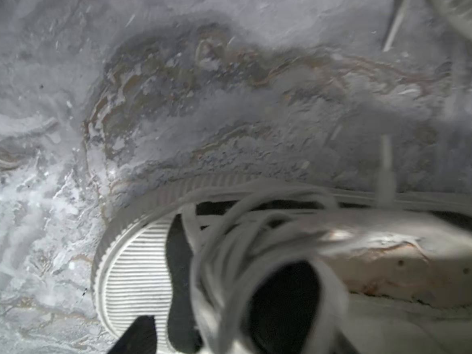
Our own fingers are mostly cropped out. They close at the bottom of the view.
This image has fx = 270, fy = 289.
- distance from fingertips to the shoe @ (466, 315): 13.7 centimeters.
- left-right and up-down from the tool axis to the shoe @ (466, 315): Right 12.6 centimeters, then down 3.9 centimeters.
